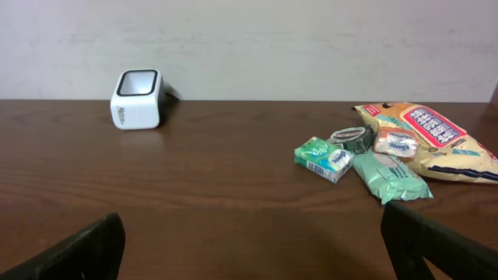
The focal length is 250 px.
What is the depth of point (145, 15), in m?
0.505
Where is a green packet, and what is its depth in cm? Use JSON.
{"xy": [320, 155], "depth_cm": 37.4}
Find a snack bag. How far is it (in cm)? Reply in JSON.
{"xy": [454, 159], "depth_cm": 32.7}
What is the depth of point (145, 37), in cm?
52.9
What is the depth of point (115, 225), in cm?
8.8
